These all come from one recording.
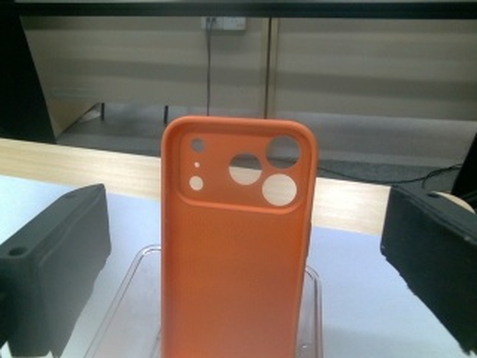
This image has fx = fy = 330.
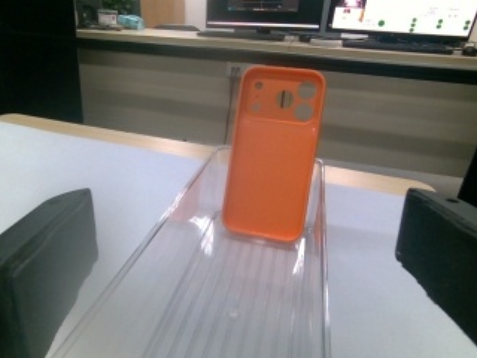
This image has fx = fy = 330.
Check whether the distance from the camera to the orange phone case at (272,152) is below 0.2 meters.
no
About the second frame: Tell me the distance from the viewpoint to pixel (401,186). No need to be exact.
0.5 meters
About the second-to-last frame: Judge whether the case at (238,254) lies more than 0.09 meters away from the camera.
yes
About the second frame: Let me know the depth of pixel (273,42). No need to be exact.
1.5 meters
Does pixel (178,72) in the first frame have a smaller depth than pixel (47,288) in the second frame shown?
no
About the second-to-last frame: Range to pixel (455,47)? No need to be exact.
1.2 meters
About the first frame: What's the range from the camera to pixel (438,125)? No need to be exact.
1.8 meters
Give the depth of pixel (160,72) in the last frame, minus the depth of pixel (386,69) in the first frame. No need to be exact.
0.3 meters
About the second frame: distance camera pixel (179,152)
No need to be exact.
0.5 meters
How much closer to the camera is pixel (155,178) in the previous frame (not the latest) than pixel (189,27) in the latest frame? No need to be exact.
1.6 meters
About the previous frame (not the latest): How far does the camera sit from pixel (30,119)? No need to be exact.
1.3 meters
